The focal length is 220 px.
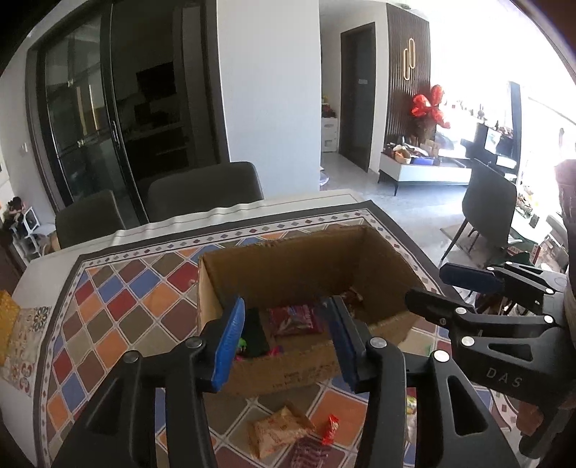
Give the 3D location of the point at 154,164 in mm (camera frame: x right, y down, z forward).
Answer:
(-1894, -1167, 2667)

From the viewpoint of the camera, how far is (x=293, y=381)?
0.218m

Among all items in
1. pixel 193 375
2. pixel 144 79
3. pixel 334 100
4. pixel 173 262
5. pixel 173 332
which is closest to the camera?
pixel 193 375

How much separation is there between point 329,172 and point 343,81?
152.0cm

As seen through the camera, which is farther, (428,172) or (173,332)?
(428,172)

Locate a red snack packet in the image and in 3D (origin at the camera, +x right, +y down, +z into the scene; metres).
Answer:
(295, 318), at (0.016, 0.111, 0.323)

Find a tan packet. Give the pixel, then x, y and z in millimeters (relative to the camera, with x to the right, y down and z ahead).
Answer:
(277, 430), at (-9, 206, 182)

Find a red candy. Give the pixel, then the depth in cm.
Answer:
(331, 428), 19.4 cm

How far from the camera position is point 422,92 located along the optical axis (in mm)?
1727

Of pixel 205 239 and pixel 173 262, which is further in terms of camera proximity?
pixel 205 239

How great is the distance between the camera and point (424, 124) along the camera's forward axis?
74.78 inches

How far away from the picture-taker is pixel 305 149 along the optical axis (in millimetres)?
1324

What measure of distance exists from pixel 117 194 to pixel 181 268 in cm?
133.7

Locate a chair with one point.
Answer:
(485, 205)

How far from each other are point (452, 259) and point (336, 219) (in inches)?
57.39

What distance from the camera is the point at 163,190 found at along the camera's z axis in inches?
23.47

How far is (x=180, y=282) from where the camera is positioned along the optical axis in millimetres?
412

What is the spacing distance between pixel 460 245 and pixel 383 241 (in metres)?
1.879

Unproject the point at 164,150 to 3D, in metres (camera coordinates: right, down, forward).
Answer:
(-1.711, -1.334, 2.593)

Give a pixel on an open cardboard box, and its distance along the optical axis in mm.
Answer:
(288, 370), 187 mm

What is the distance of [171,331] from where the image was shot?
0.324m

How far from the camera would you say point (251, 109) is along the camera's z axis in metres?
1.081
